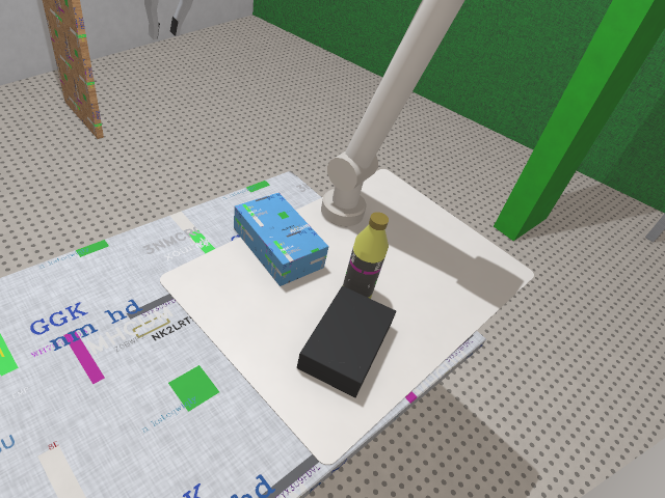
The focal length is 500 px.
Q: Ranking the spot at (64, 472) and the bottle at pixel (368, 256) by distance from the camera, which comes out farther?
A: bottle at pixel (368, 256)
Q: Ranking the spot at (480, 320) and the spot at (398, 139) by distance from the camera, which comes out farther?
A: spot at (398, 139)
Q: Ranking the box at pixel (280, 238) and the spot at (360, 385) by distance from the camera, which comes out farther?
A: box at pixel (280, 238)
